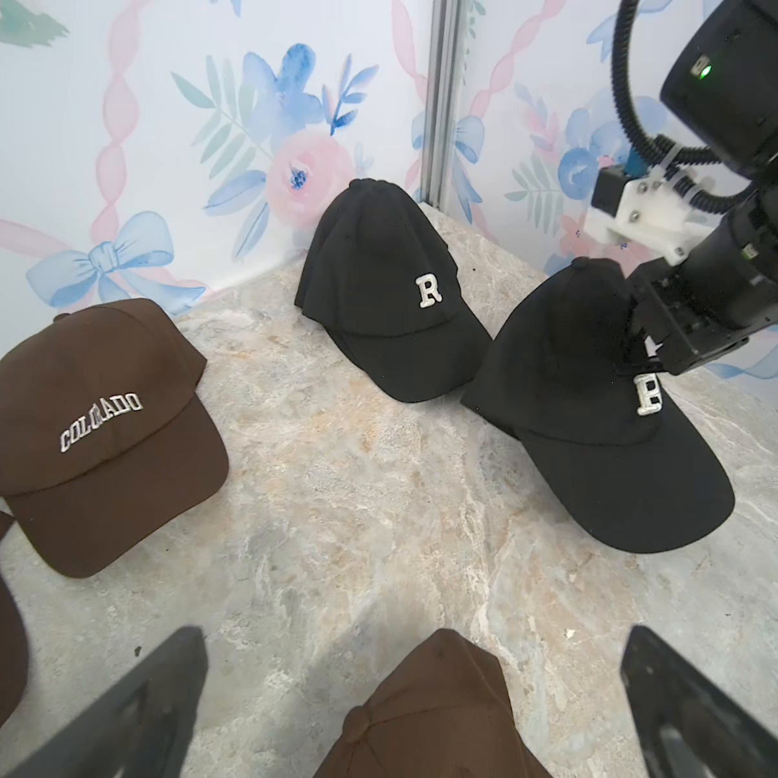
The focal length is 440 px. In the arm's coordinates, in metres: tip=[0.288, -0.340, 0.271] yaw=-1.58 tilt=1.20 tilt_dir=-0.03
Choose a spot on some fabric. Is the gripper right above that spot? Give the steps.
Fabric: at (435, 722)
Where the gripper would land: (395, 738)
Offset right in the image ≈ 0.020 m
Offset up in the image ≈ 0.006 m
Image right, in the arm's axes = (cos(yaw), sin(yaw)) = (cos(-1.58), sin(-1.58)) = (-0.009, -1.000)
Image up, in the arm's axes = (-sin(yaw), cos(yaw)) = (1.000, -0.009)
Move = offset right × image right + offset up × image up = 0.020 × (-0.009, -1.000) + 0.006 × (1.000, -0.009) = (0.006, -0.020) m
Target = tip + move = (0.288, -0.340) + (0.006, -0.020) = (0.294, -0.360) m
Distance to move = √(0.006² + (-0.020)²) = 0.021 m
Lined up (within 0.02 m)? 0.021 ≥ 0.02, so no
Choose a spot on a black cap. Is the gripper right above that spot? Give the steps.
Black cap: at (565, 384)
Where the gripper would land: (395, 738)
Offset right in the image ≈ 0.124 m
Offset up in the image ≈ 0.206 m
Image right, in the arm's axes = (cos(yaw), sin(yaw)) = (cos(-1.58), sin(-1.58)) = (-0.009, -1.000)
Image up, in the arm's axes = (-sin(yaw), cos(yaw)) = (1.000, -0.009)
Move = offset right × image right + offset up × image up = 0.124 × (-0.009, -1.000) + 0.206 × (1.000, -0.009) = (0.205, -0.126) m
Target = tip + move = (0.288, -0.340) + (0.205, -0.126) = (0.493, -0.466) m
Distance to move = √(0.205² + (-0.126)²) = 0.241 m
Lined up (within 0.02 m)? 0.241 ≥ 0.02, so no
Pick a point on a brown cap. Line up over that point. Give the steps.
Brown cap: at (102, 452)
Where the gripper would land: (395, 738)
Offset right in the image ≈ -0.246 m
Offset up in the image ≈ 0.181 m
Image right, in the arm's axes = (cos(yaw), sin(yaw)) = (cos(-1.58), sin(-1.58)) = (-0.009, -1.000)
Image up, in the arm's axes = (-sin(yaw), cos(yaw)) = (1.000, -0.009)
Move = offset right × image right + offset up × image up = -0.246 × (-0.009, -1.000) + 0.181 × (1.000, -0.009) = (0.183, 0.244) m
Target = tip + move = (0.288, -0.340) + (0.183, 0.244) = (0.471, -0.096) m
Distance to move = √(0.183² + 0.244²) = 0.305 m
Already lined up (within 0.02 m)? 0.305 ≥ 0.02, so no
